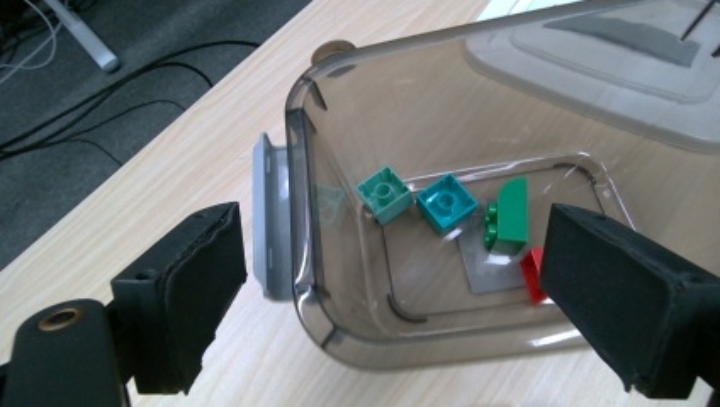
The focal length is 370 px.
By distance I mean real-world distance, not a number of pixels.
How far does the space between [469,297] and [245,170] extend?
0.223m

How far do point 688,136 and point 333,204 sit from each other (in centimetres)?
28.0

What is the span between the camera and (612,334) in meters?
0.074

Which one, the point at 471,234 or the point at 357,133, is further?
the point at 471,234

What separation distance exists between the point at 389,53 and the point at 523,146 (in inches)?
6.30

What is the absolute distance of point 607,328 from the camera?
0.075 metres

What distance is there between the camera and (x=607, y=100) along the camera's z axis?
0.850ft

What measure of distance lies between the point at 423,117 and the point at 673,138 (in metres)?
0.205

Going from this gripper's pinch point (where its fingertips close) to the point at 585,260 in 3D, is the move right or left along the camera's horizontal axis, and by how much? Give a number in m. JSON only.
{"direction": "right", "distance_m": 0.040}

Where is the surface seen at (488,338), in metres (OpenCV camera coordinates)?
(0.047, 0.049, 0.135)

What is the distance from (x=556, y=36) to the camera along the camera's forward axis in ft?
0.668

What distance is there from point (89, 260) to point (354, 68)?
0.295m

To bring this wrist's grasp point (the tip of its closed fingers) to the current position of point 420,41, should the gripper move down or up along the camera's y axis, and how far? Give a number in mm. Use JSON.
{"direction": "up", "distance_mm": 96}

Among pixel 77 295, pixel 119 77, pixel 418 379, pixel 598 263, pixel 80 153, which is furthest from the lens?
pixel 119 77

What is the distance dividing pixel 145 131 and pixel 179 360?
140.3 cm

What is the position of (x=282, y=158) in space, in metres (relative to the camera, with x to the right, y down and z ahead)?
(-0.044, -0.026, 0.210)

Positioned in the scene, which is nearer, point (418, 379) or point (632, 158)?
point (418, 379)

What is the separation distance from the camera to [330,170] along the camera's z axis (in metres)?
0.233

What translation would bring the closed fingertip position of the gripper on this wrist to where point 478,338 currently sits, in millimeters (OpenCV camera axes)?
(34, 42, 22)

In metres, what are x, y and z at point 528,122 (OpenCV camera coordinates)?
(0.125, -0.060, 0.271)

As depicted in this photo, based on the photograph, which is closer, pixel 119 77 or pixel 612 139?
pixel 612 139

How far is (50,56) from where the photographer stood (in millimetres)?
1502

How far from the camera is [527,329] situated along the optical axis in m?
0.133

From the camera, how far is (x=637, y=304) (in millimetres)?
67

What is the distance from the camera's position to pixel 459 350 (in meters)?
0.135

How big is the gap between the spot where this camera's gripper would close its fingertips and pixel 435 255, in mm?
175

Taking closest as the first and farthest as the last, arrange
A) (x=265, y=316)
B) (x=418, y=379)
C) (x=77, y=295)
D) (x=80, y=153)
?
1. (x=418, y=379)
2. (x=265, y=316)
3. (x=77, y=295)
4. (x=80, y=153)
